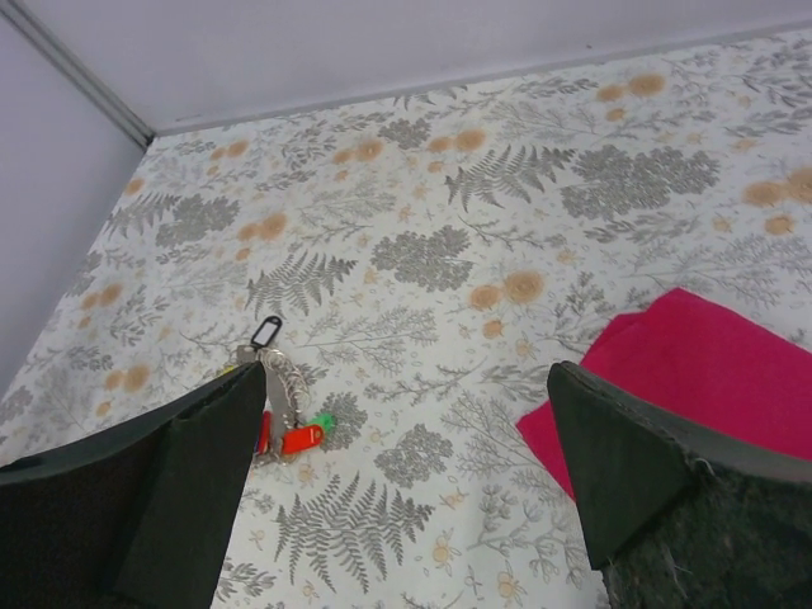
the magenta cloth near <689, 355> L/R - right
fingertip plane to the magenta cloth near <689, 355> - 6 inches
